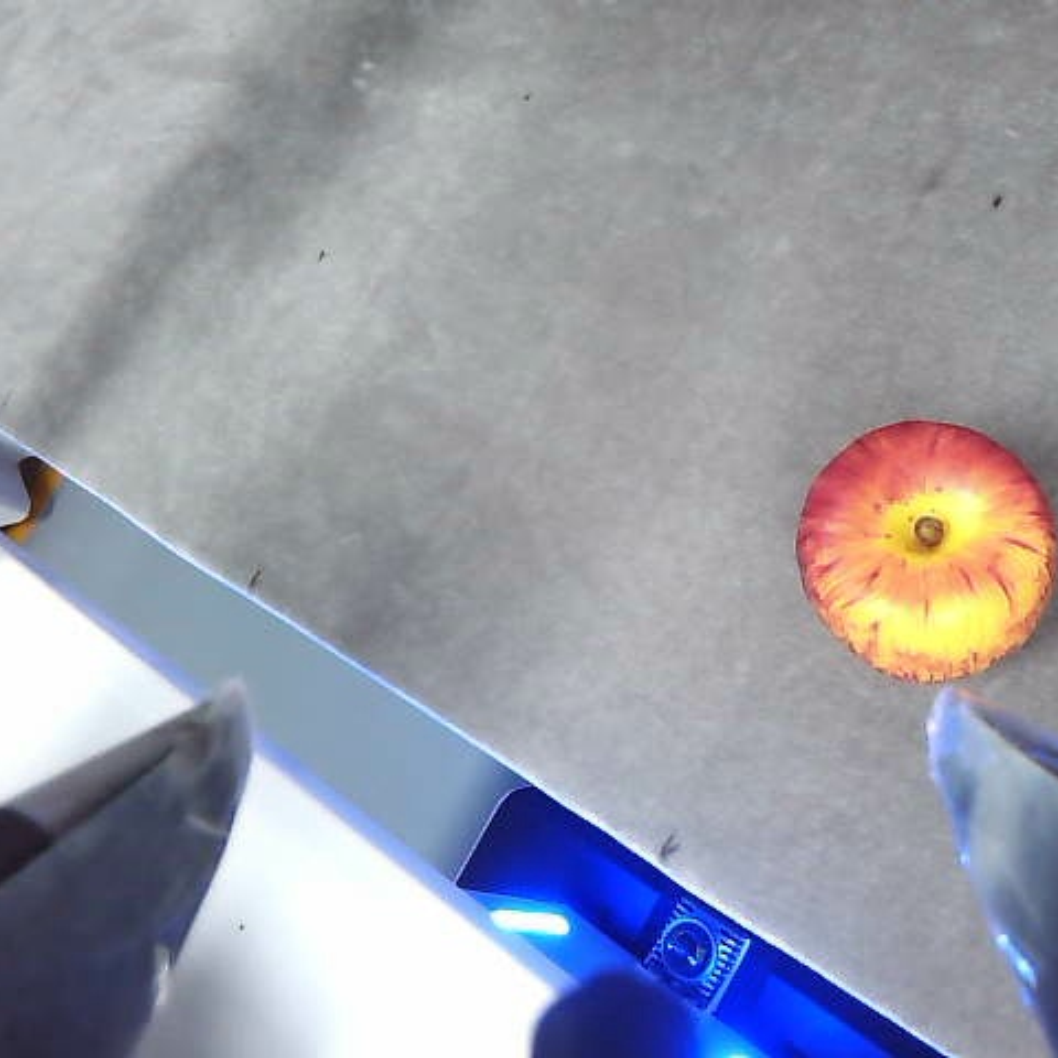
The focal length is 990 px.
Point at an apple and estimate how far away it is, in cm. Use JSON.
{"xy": [926, 530], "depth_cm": 26.7}
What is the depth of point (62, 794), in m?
0.079
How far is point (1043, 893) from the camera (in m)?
0.088
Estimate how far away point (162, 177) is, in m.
0.550
